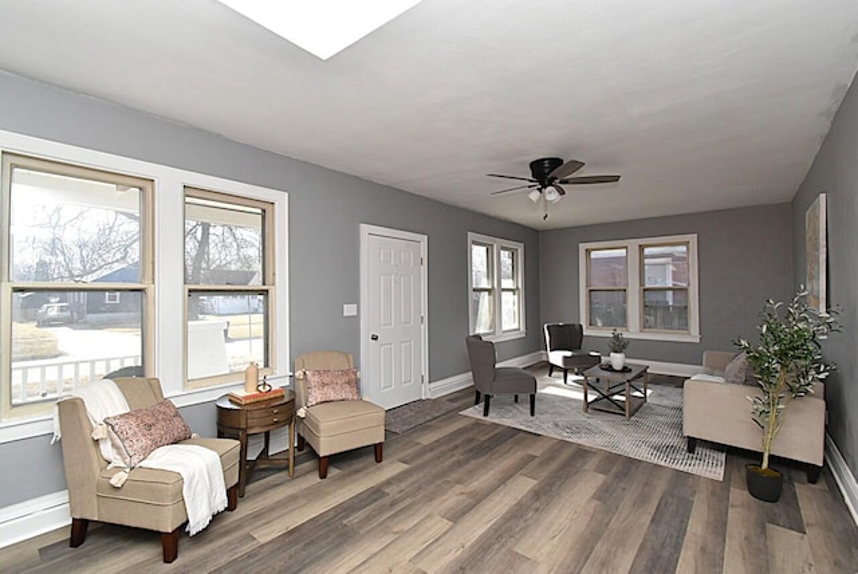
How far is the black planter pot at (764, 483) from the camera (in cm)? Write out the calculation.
Endpoints: (759, 465), (759, 500)
True size ≈ 23.5 cm
Apparent size = 500 − 465 = 35 px
Focal length ≈ 390 px
Distance = focal length × true size ÷ apparent size = 390 × 23.5 ÷ 35 = 261.9 cm
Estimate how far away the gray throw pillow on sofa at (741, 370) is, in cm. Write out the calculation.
Endpoints: (723, 374), (754, 374)
True size ≈ 25.7 cm
Apparent size = 754 − 723 = 31 px
Distance = focal length × true size ÷ apparent size = 390 × 25.7 ÷ 31 = 323.3 cm
